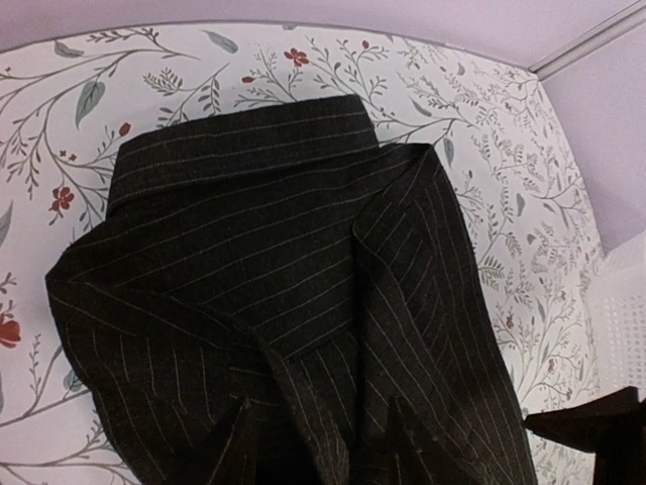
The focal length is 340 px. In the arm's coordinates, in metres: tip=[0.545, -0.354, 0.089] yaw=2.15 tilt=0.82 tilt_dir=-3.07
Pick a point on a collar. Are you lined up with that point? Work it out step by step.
Collar: pixel (242, 131)
Going straight down, the gripper lands at: (279, 392)
Error right in the image ≈ -0.014 m
Error up in the image ≈ 0.123 m
Image right, in the arm's axes = (cos(yaw), sin(yaw)) = (cos(2.15), sin(2.15)) = (-0.547, 0.837)
Image up, in the arm's axes = (-sin(yaw), cos(yaw)) = (-0.837, -0.547)
Move = error right * image right + error up * image up = -0.014 * (-0.547, 0.837) + 0.123 * (-0.837, -0.547) = (-0.095, -0.079) m
Goal = tip + move = (0.545, -0.354) + (-0.095, -0.079) = (0.450, -0.433) m
Distance to move = sqrt((-0.095)^2 + (-0.079)^2) = 0.124 m
Lined up (within 0.02 m)? 0.124 >= 0.02, so no
